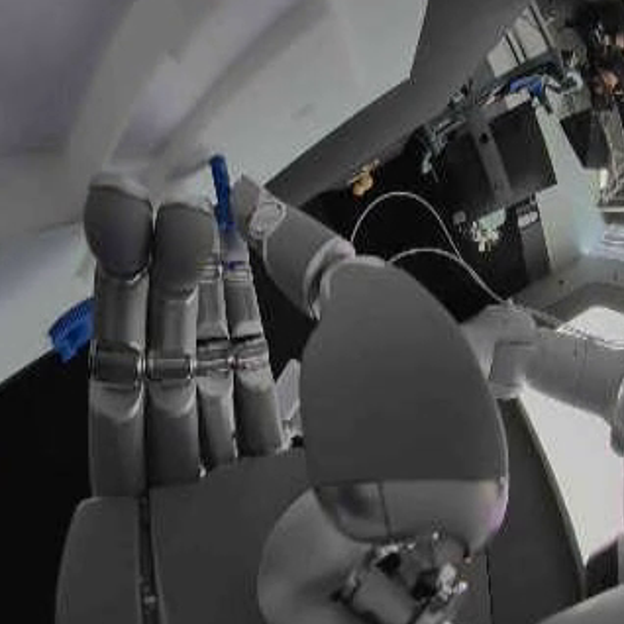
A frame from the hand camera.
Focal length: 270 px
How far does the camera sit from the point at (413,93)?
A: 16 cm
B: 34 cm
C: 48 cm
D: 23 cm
D
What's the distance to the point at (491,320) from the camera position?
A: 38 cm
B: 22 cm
A
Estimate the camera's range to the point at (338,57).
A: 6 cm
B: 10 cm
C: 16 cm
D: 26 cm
B
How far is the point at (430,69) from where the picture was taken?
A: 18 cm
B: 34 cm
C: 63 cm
A
